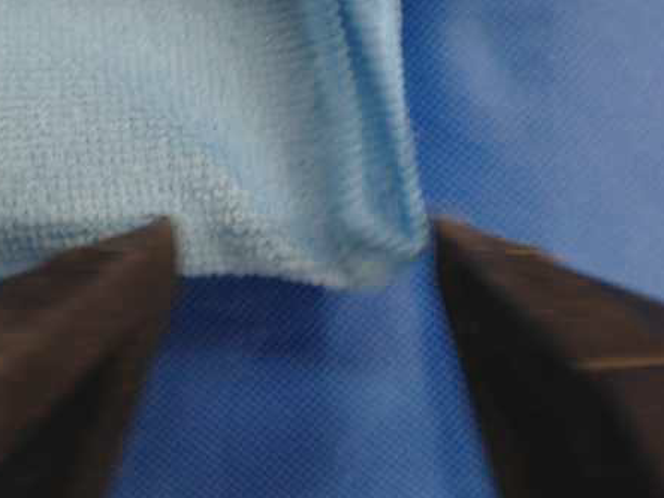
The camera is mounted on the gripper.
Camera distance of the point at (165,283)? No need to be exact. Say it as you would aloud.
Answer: Sixteen centimetres
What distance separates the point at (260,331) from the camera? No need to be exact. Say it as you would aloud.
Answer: Eighteen centimetres
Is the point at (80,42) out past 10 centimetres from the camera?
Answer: Yes
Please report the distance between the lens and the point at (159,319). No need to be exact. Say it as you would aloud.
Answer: Sixteen centimetres
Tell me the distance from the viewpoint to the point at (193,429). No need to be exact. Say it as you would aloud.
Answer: Eighteen centimetres
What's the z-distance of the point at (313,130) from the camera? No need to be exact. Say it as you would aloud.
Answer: Seventeen centimetres
